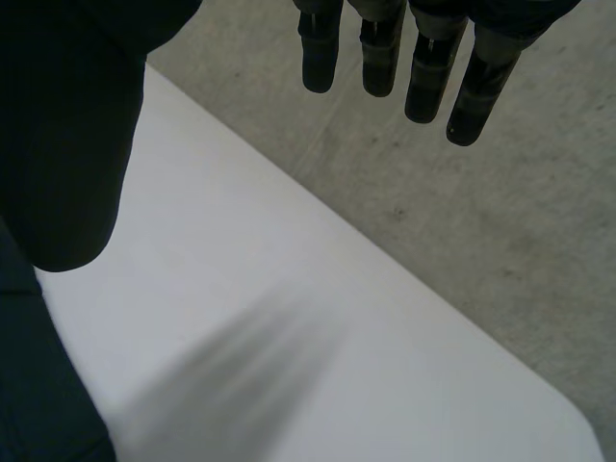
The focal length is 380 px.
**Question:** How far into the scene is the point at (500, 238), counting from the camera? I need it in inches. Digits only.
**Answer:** 24.4

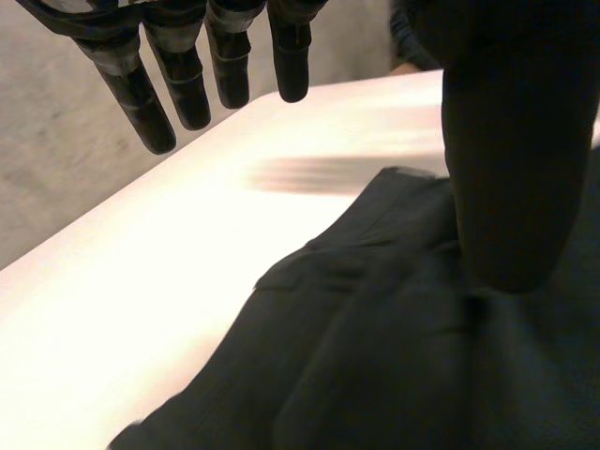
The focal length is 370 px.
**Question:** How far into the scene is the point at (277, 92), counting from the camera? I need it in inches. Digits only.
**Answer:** 39.4

